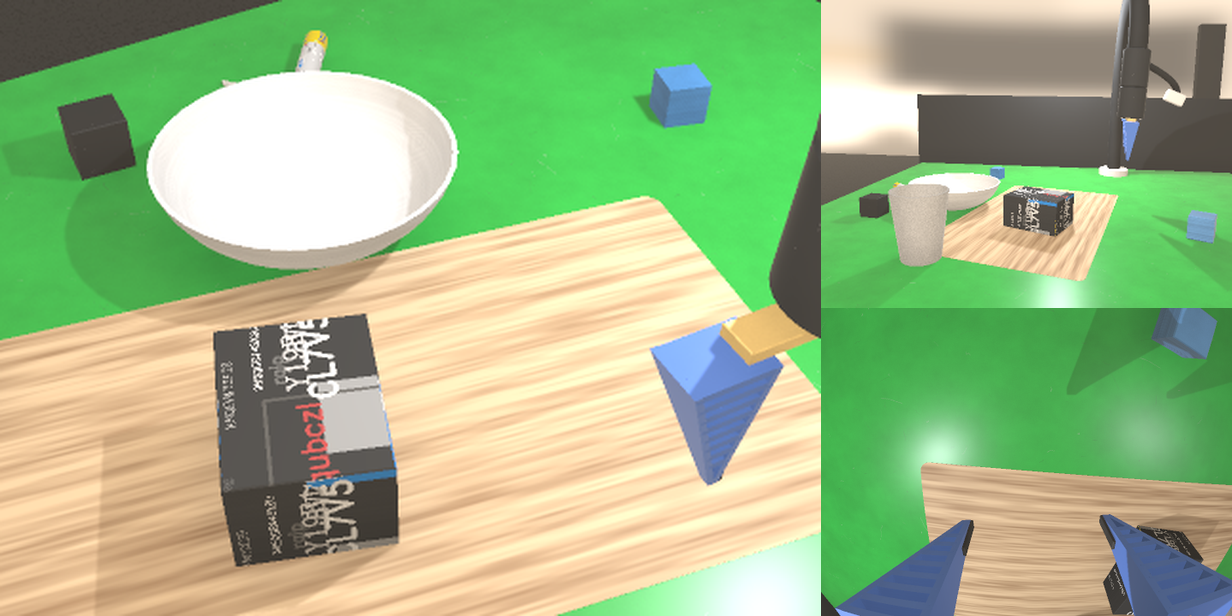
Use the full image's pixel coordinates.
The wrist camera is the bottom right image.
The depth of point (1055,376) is 8 inches.
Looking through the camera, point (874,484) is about 10 inches away.
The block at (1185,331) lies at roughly 6 inches from the camera.
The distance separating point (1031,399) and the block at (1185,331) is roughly 6 inches.
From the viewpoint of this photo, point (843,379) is 8 inches away.
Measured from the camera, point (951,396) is 9 inches away.
